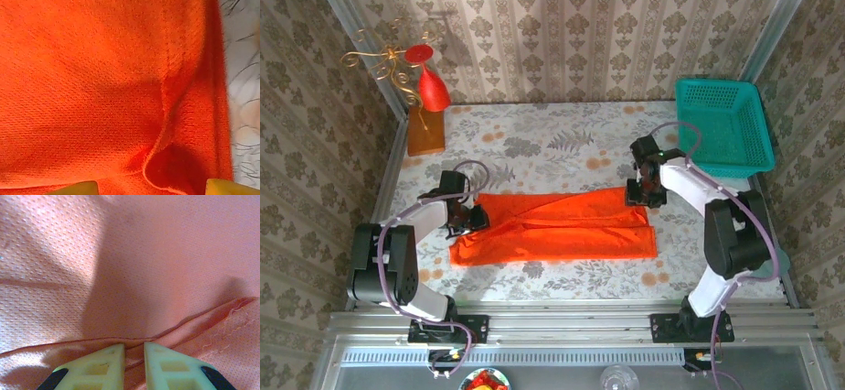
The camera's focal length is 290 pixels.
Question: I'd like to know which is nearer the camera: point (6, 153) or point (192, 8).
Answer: Point (192, 8) is in front.

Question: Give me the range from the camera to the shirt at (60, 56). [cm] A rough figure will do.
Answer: Somewhere near 12 cm.

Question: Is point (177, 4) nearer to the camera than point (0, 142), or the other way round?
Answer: Looks like point (177, 4).

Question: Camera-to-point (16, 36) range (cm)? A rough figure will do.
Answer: I'd estimate 12 cm.

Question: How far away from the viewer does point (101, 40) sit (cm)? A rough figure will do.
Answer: About 12 cm from the camera.

